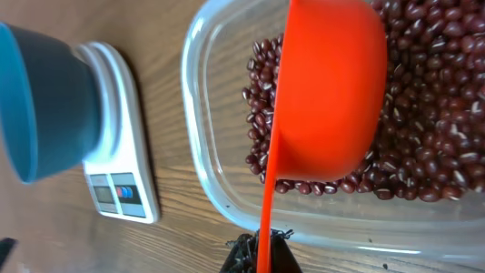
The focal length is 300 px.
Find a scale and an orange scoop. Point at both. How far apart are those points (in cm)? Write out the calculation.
Scale: pixel (116, 163), depth ≈ 34.7 cm
Orange scoop: pixel (334, 57), depth ≈ 9.4 cm
Difference across the image ≈ 20.7 cm
Depth difference = 34.7 − 9.4 = 25.3 cm
Distance = √(difference across the image² + depth difference²) = √(20.7² + 25.3²) = 32.7 cm
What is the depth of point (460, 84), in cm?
12.0
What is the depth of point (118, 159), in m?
0.342
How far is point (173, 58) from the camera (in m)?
0.290
